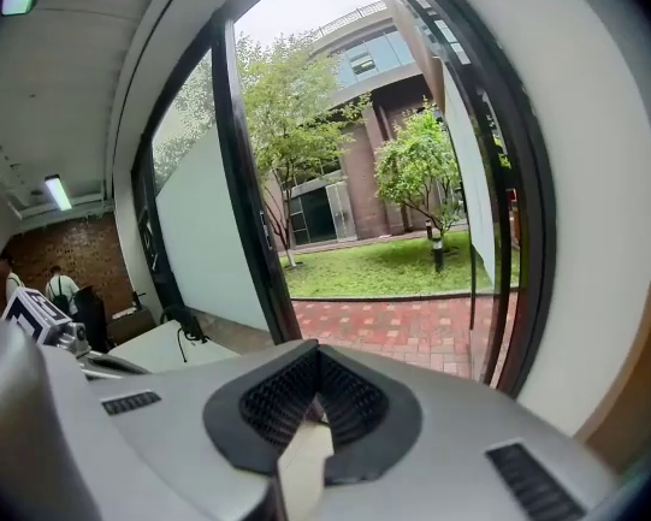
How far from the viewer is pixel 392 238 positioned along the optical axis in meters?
6.083

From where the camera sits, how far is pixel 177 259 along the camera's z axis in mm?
1370

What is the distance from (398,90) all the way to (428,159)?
5.199m

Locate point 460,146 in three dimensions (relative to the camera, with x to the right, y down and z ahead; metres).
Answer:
(0.685, -0.562, 0.690)

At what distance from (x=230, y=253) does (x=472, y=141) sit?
3.828 ft

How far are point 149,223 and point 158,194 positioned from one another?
0.351m

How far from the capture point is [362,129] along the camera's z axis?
606.3 cm

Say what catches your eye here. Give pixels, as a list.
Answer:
- doorway (413,246)

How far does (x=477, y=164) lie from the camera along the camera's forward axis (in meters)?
0.494

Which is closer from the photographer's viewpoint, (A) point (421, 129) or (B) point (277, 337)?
(B) point (277, 337)

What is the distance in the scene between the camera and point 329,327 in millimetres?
2009

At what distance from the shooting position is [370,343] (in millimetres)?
1582

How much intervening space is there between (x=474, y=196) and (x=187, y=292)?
2.268 metres

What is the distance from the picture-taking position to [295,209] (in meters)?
8.779

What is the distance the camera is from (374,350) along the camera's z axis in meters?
1.477

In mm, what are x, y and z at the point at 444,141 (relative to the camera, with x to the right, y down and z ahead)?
(1981, -1921, 2314)

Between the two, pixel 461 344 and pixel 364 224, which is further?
pixel 364 224

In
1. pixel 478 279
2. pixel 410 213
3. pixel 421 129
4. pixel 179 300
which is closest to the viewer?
pixel 179 300
